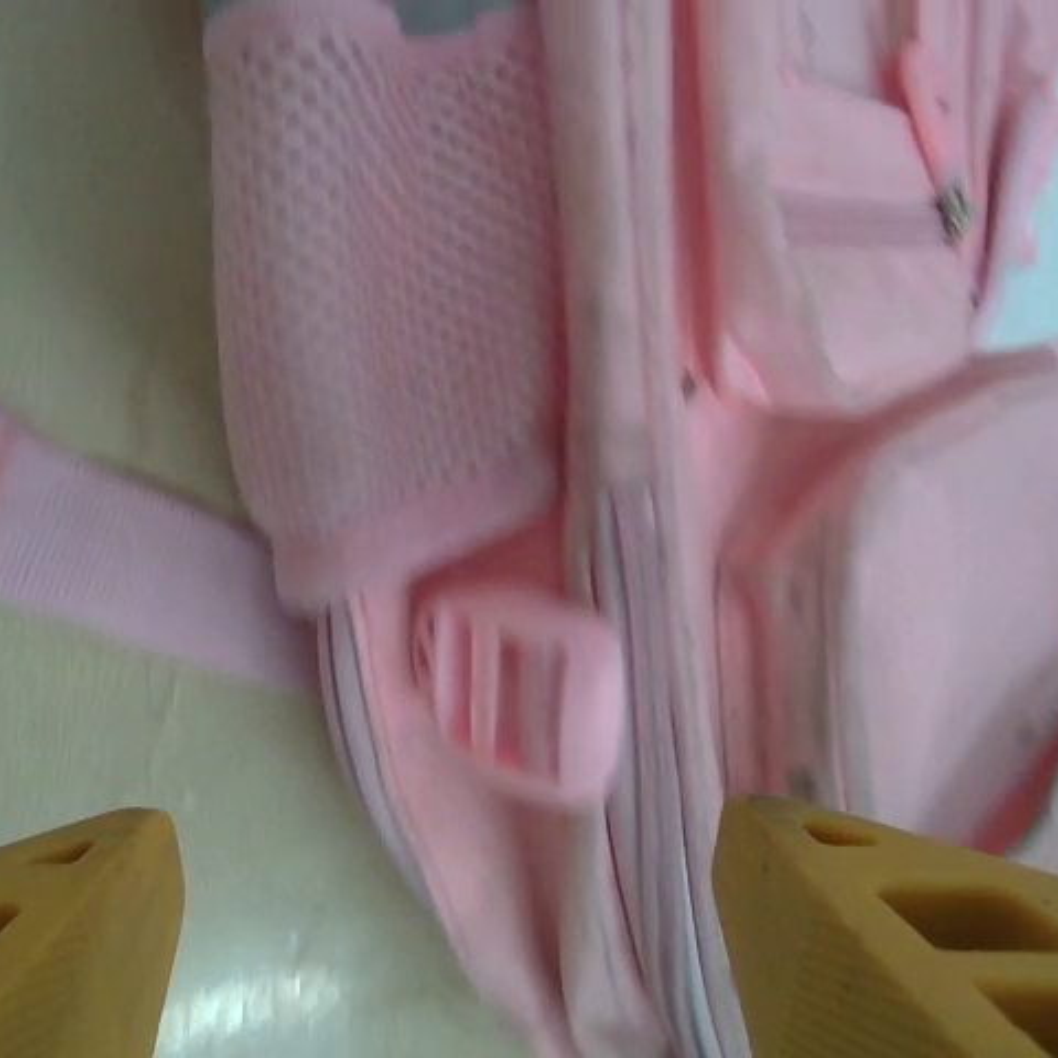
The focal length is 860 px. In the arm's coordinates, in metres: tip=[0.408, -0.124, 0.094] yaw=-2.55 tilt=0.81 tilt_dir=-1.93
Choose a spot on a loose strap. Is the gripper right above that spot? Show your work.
Loose strap: pixel (67, 541)
Spot straight below the gripper: (160, 707)
Offset right in the picture ≈ -0.016 m
Offset up in the picture ≈ 0.030 m
Picture right, in the arm's axes = (cos(yaw), sin(yaw)) = (cos(-2.55), sin(-2.55)) = (-0.830, -0.558)
Picture up, in the arm's axes = (-sin(yaw), cos(yaw)) = (0.558, -0.830)
Move = offset right * picture right + offset up * picture up = -0.016 * (-0.830, -0.558) + 0.030 * (0.558, -0.830) = (0.030, -0.016) m
Goal = tip + move = (0.408, -0.124) + (0.030, -0.016) = (0.438, -0.140) m
Distance to move = sqrt(0.030^2 + (-0.016)^2) = 0.034 m
Lined up (within 0.02 m)? 0.034 >= 0.02, so no
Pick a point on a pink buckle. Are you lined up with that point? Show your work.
Pink buckle: pixel (519, 684)
Spot straight below the gripper: (160, 707)
Offset right in the picture ≈ 0.036 m
Offset up in the picture ≈ 0.008 m
Picture right, in the arm's axes = (cos(yaw), sin(yaw)) = (cos(-2.55), sin(-2.55)) = (-0.830, -0.558)
Picture up, in the arm's axes = (-sin(yaw), cos(yaw)) = (0.558, -0.830)
Move = offset right * picture right + offset up * picture up = 0.036 * (-0.830, -0.558) + 0.008 * (0.558, -0.830) = (-0.025, -0.027) m
Goal = tip + move = (0.408, -0.124) + (-0.025, -0.027) = (0.383, -0.151) m
Distance to move = sqrt((-0.025)^2 + (-0.027)^2) = 0.037 m
Lined up (within 0.02 m)? 0.037 >= 0.02, so no
